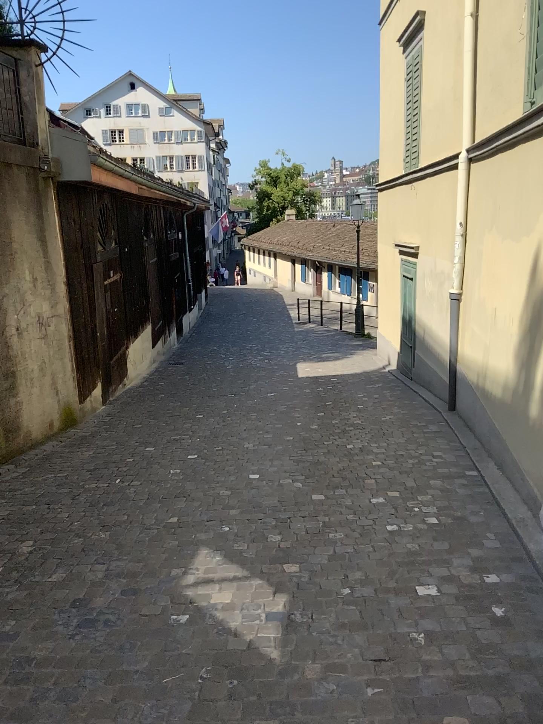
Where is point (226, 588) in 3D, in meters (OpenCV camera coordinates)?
(-0.23, 1.15, 3.03)

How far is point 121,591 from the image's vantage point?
10.1 feet

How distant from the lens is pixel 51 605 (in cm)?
299

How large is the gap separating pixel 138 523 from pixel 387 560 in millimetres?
1702

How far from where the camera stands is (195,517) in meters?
4.07

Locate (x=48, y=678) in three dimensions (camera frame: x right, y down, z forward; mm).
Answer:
(-890, 1265, 2393)

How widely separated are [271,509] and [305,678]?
189 centimetres

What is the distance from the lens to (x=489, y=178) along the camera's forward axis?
4.88 metres

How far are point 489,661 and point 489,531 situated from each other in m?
1.28

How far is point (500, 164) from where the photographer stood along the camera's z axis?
4.58 metres

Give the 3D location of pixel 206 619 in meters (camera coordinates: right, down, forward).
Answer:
(-0.30, 1.18, 2.75)

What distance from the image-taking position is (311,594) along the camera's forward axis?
2934 millimetres

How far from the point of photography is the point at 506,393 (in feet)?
14.7

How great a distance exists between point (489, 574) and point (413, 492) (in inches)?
51.0

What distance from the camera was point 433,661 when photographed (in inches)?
92.5

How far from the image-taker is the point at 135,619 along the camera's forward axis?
2.79 meters
